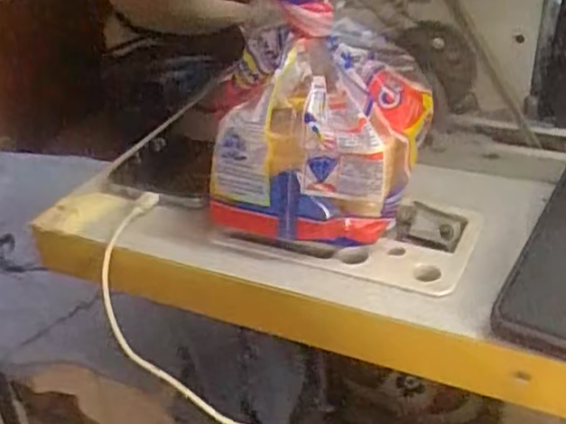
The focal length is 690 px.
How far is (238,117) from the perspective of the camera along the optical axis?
384mm

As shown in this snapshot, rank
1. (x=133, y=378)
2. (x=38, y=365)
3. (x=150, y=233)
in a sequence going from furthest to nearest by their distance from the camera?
(x=133, y=378), (x=38, y=365), (x=150, y=233)

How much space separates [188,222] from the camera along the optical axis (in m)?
0.44

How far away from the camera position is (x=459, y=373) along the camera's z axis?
349mm

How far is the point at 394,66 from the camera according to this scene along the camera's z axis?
1.392ft

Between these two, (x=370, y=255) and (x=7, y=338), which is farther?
(x=7, y=338)

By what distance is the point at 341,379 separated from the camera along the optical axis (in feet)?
3.49

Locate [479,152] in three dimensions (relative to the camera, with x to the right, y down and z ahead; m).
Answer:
(0.138, -0.042, 0.481)

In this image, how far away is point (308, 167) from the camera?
373mm

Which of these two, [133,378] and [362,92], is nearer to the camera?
[362,92]

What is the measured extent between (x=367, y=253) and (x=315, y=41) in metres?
0.12

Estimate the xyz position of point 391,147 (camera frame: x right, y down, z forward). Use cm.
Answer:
(5.8, -3.4, 36.8)

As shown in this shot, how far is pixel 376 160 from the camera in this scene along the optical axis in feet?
1.18

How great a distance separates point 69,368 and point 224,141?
1.456ft

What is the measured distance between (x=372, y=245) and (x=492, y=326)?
0.294 feet

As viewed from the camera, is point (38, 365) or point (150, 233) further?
point (38, 365)

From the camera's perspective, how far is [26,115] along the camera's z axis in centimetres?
118.0

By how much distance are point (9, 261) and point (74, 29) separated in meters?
0.37

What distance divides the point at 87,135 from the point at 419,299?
928 mm

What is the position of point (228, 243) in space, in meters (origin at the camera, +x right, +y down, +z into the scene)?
(-0.032, 0.019, 0.417)

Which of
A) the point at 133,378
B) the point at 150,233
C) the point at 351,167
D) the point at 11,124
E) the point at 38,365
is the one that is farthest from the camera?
the point at 11,124

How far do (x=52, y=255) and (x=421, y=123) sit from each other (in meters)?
0.25

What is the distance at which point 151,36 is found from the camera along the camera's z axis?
925 mm
